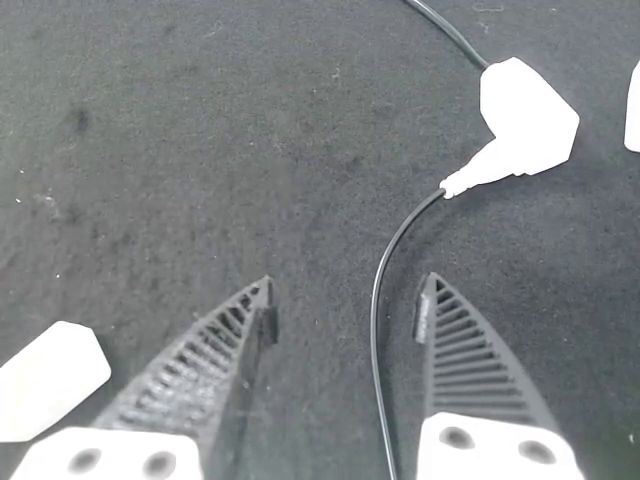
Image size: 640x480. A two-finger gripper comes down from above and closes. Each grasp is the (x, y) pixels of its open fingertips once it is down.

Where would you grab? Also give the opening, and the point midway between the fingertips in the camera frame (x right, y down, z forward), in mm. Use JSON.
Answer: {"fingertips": [[461, 70], [582, 186]], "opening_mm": 83, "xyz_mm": [93, -51, 209]}

